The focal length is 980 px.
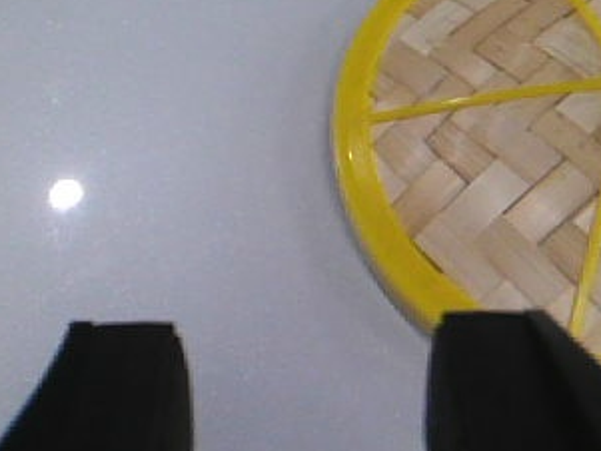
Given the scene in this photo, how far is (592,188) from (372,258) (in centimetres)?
8.1

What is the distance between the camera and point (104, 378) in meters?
0.094

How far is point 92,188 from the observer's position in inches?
15.76

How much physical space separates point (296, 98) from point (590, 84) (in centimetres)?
12.1

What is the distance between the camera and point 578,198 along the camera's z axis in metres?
0.348

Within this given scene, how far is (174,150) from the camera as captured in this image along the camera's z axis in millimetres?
406

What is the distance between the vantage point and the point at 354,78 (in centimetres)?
39.2

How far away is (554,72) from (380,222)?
87 mm

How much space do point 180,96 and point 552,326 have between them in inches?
12.87

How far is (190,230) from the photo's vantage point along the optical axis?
1.276ft

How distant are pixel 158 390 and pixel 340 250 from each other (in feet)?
0.953

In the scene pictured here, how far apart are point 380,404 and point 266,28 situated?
0.174 m

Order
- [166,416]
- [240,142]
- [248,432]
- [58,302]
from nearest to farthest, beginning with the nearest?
[166,416] < [248,432] < [58,302] < [240,142]

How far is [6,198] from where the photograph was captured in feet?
1.314

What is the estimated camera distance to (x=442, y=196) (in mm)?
359

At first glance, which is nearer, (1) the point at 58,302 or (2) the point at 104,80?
(1) the point at 58,302

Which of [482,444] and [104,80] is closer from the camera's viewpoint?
[482,444]

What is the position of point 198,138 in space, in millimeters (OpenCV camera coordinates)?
(-42, -36, 407)

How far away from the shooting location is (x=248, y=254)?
0.383 meters

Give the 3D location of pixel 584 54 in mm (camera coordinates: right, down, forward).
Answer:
(107, -64, 368)

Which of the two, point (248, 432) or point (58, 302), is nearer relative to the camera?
point (248, 432)

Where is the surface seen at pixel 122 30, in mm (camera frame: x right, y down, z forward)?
(-80, -87, 436)

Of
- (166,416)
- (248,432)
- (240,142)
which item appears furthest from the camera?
(240,142)
